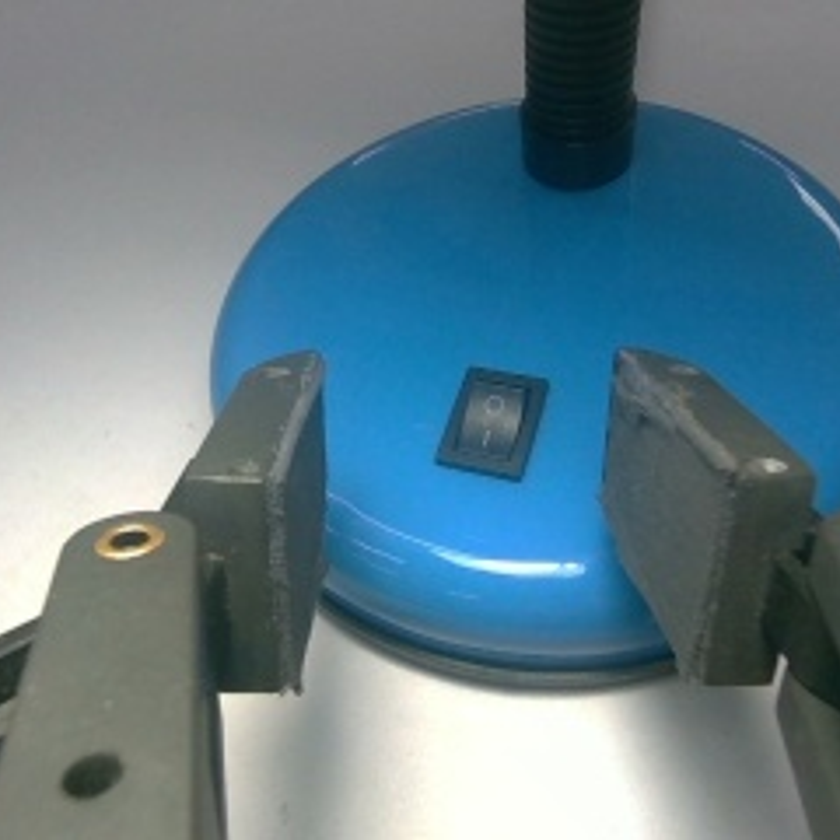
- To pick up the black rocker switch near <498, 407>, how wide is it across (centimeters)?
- 1.5cm
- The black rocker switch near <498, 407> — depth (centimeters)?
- 13.3cm
